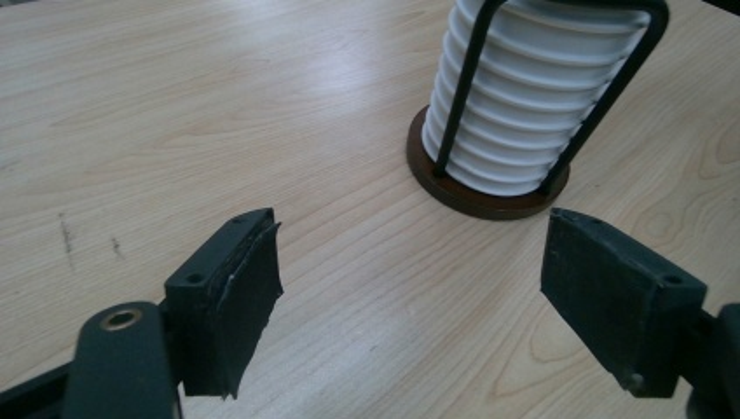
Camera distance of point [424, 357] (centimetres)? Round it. Around 18 cm
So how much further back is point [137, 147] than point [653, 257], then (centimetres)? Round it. Around 17 cm
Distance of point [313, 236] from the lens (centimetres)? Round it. Around 21 cm
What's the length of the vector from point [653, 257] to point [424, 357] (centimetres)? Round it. Around 13 cm
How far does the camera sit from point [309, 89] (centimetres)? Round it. Around 29 cm
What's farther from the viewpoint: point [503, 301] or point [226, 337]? Point [503, 301]
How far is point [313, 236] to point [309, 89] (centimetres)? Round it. Around 13 cm
